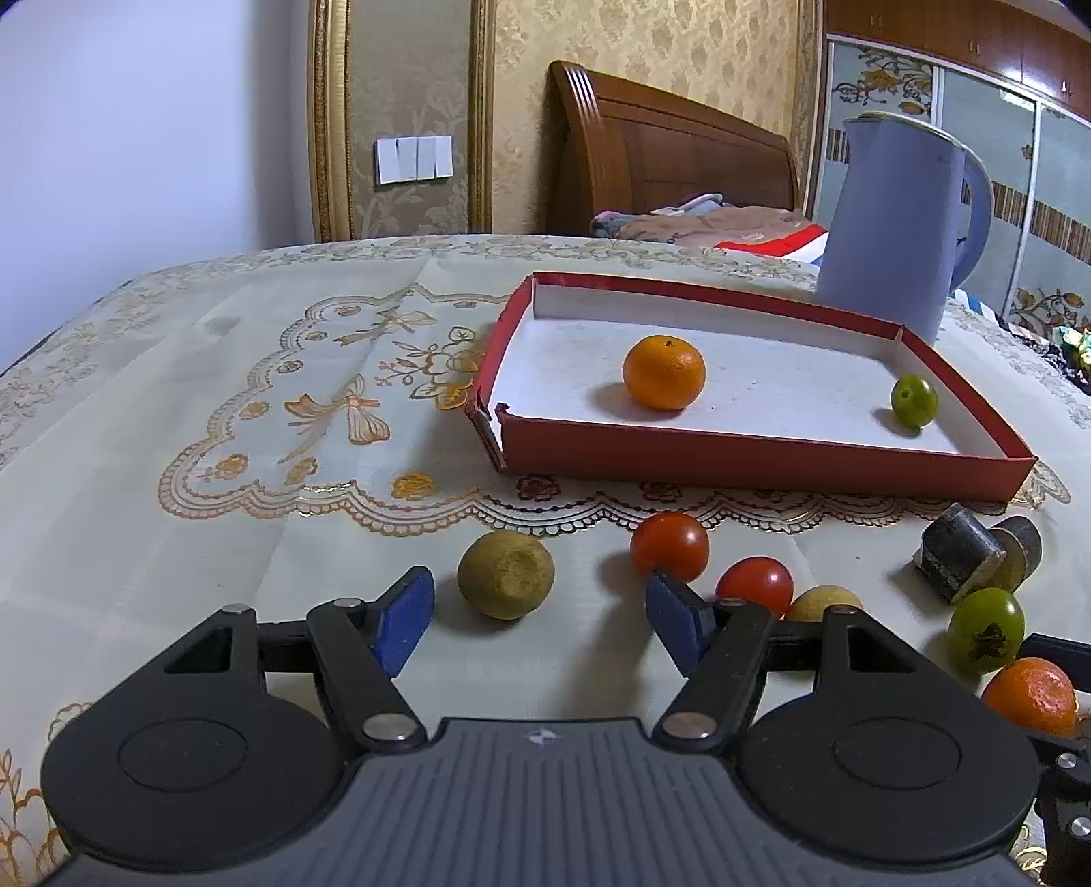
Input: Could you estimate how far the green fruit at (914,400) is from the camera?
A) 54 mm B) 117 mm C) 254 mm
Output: C) 254 mm
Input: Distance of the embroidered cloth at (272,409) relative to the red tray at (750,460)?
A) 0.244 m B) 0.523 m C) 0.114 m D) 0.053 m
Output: A) 0.244 m
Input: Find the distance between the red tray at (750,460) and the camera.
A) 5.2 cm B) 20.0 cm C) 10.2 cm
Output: B) 20.0 cm
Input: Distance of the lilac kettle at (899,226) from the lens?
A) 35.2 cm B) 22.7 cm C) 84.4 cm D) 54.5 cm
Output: A) 35.2 cm
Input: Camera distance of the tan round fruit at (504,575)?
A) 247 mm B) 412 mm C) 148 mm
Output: C) 148 mm
